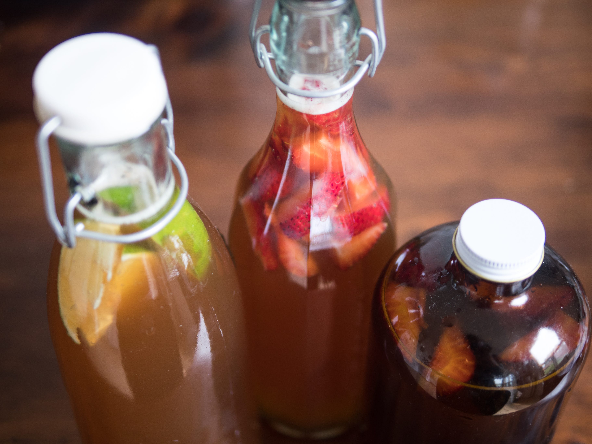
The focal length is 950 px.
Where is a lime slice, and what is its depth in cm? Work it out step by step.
Position in the image: (171, 235)
Endpoints: (108, 189), (209, 259)
Apparent span = √((209 - 108)² + (259 - 189)²) = 123 px
Actual span ≈ 4.2 cm
Distance from the camera = focal length · actual span / apparent span = 950 · 4.2 / 123 = 32.4 cm
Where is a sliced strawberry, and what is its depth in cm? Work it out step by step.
Position in the image: (546, 341)
Endpoints: (502, 360), (579, 327)
Apparent span = √((579 - 502)² + (360 - 327)²) = 84 px
Actual span ≈ 2.8 cm
Distance from the camera = focal length · actual span / apparent span = 950 · 2.8 / 84 = 31.7 cm
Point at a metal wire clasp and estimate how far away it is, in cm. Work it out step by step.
Position in the image: (76, 198)
Endpoints: (44, 193), (188, 189)
Apparent span = √((188 - 44)² + (193 - 189)²) = 144 px
Actual span ≈ 4.3 cm
Distance from the camera = focal length · actual span / apparent span = 950 · 4.3 / 144 = 28.4 cm
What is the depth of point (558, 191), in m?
0.478
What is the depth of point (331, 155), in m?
0.345
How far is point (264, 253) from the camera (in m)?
0.365
